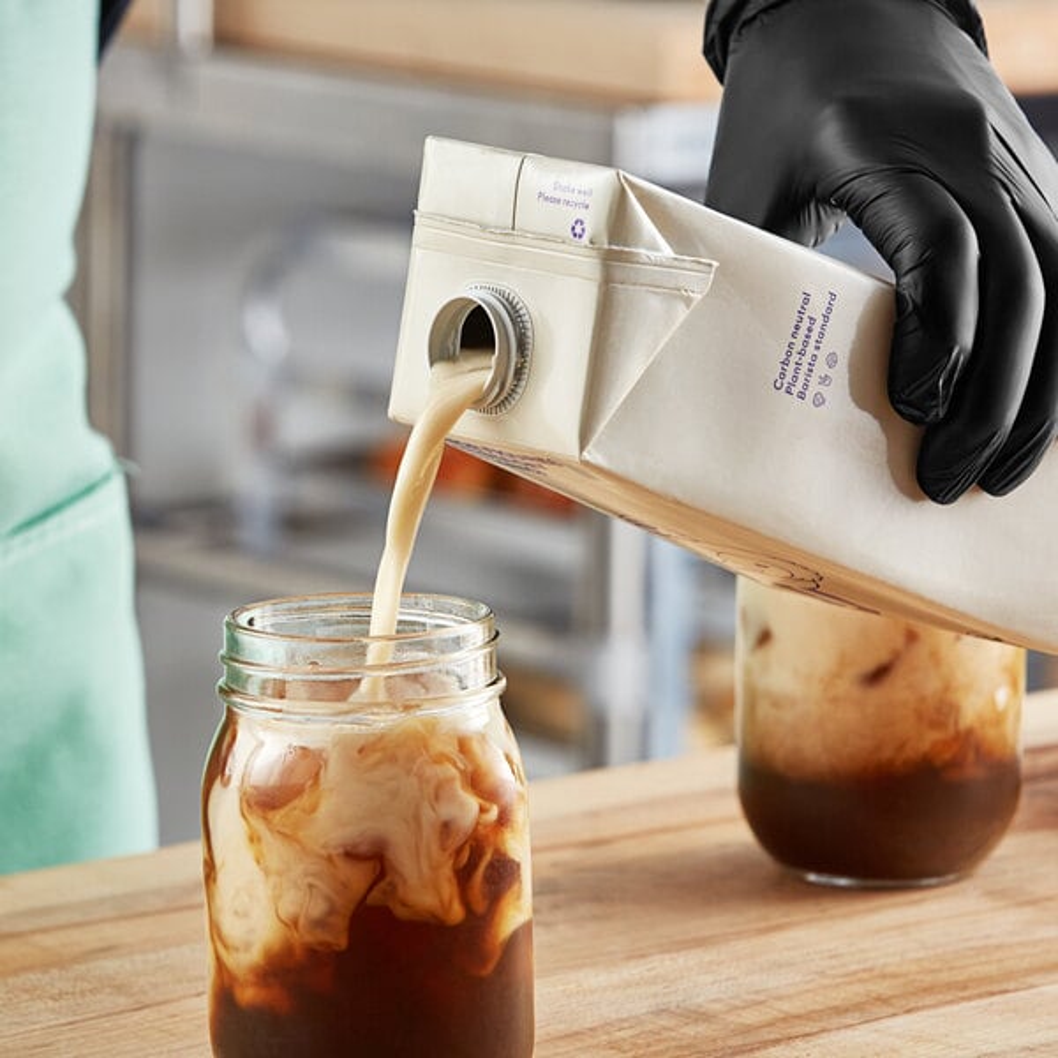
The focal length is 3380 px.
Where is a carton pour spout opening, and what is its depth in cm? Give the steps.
Pixel: (487, 337)
Edges: (464, 290), (514, 402)
Size in pixels = sqrt((514 - 464)**2 + (402 - 290)**2) = 123 px
Real size ~ 3.0 cm
Depth = focal length * real size / size in pixels = 3380 * 3.0 / 123 = 82.4 cm
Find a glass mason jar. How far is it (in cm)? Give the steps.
Pixel: (873, 741)
Edges: (736, 635), (997, 840)
Size in pixels = sqrt((997 - 736)**2 + (840 - 635)**2) = 332 px
Real size ~ 9.6 cm
Depth = focal length * real size / size in pixels = 3380 * 9.6 / 332 = 97.7 cm
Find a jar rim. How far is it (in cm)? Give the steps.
Pixel: (358, 603)
Edges: (224, 621), (492, 614)
Size in pixels = sqrt((492 - 224)**2 + (621 - 614)**2) = 268 px
Real size ~ 6.8 cm
Depth = focal length * real size / size in pixels = 3380 * 6.8 / 268 = 85.8 cm
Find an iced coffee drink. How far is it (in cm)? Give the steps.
Pixel: (365, 840)
Edges: (348, 596), (379, 1055)
Size in pixels = sqrt((379 - 348)**2 + (1055 - 596)**2) = 460 px
Real size ~ 11.2 cm
Depth = focal length * real size / size in pixels = 3380 * 11.2 / 460 = 82.3 cm
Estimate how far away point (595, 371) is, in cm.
81.2
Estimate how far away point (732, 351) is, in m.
0.83
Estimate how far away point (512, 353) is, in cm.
82.3
